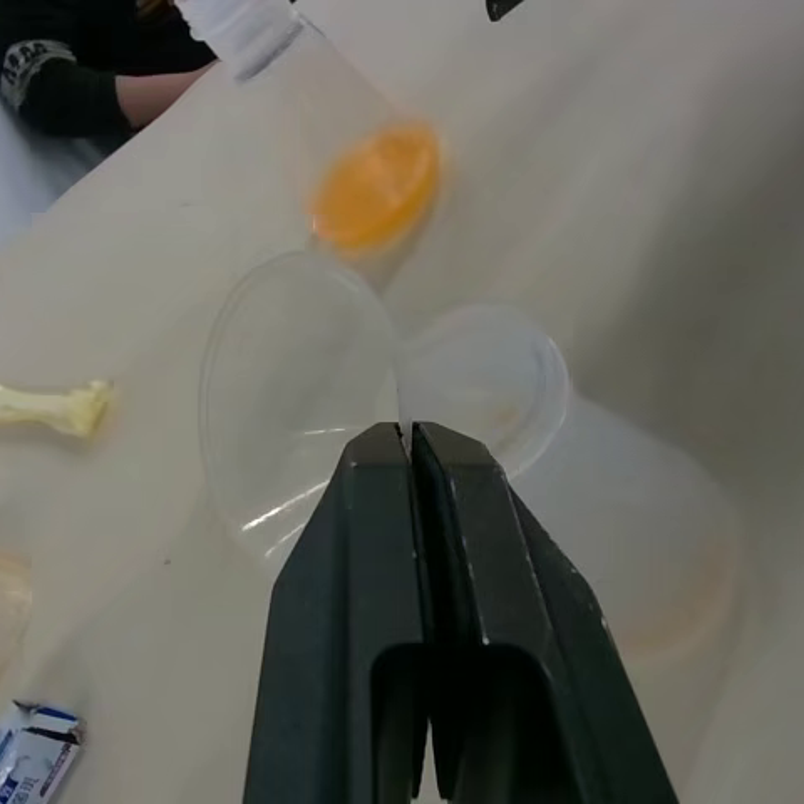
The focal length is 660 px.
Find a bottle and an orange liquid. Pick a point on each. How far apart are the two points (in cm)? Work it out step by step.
Bottle: at (360, 159), depth ≈ 43.2 cm
Orange liquid: at (394, 196), depth ≈ 39.2 cm
Difference across the image ≈ 4.2 cm
Depth difference = 43.2 - 39.2 = 4.0 cm
Total distance = √(difference across the image² + depth difference²) = √(4.2² + 4.0²) = 5.8 cm
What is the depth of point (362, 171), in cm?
42.4
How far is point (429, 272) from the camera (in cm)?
35.3
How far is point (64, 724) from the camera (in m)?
0.323
